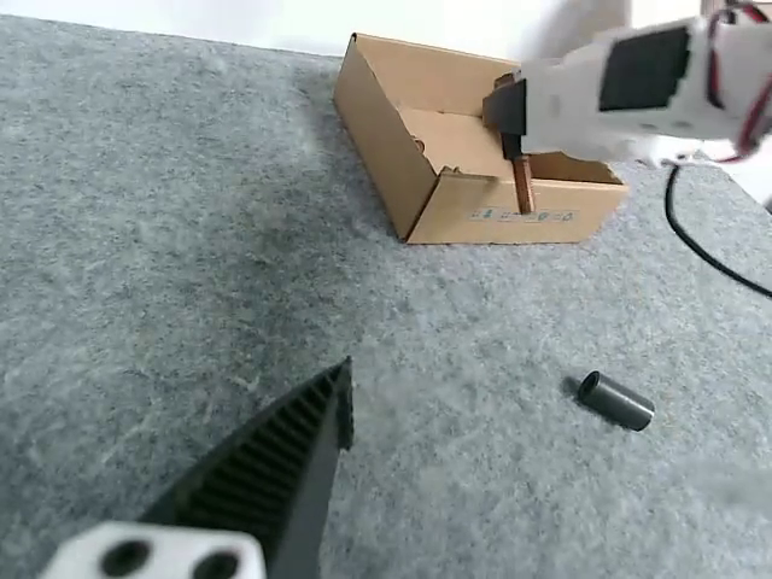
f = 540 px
(1) Teleop here, how wide is the loose sleeve so I can set the jaws? Use a full sentence.
Solution: The real width of the loose sleeve is roughly 1.9 cm.
(2) What is the Euclidean distance between the loose sleeve at column 615, row 402 and the box at column 386, row 134? Use a full sentence.
Solution: Going straight from the loose sleeve to the box covers 19.8 cm.
(3) Give me the range from the camera to the box. Use a full sentence.
Solution: The estimated depth of the box from the camera is 33.1 cm.
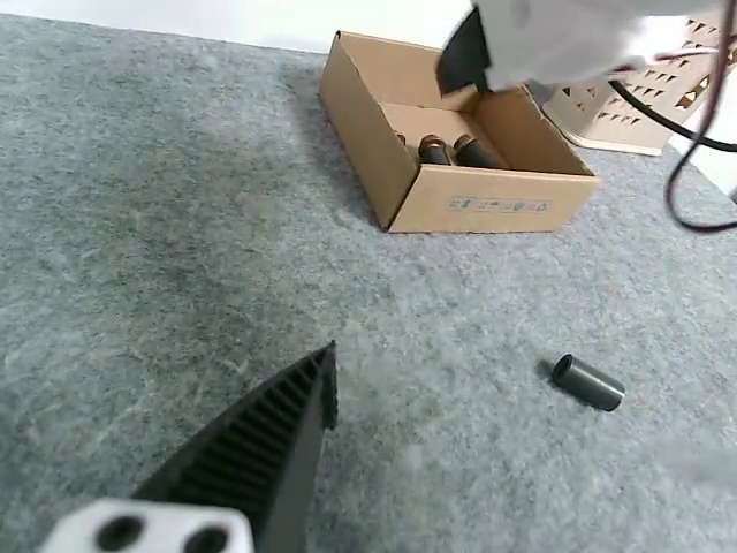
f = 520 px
(4) Give me the range from the camera to the loose sleeve. Use a full sentence.
Solution: The estimated depth of the loose sleeve from the camera is 27.9 cm.
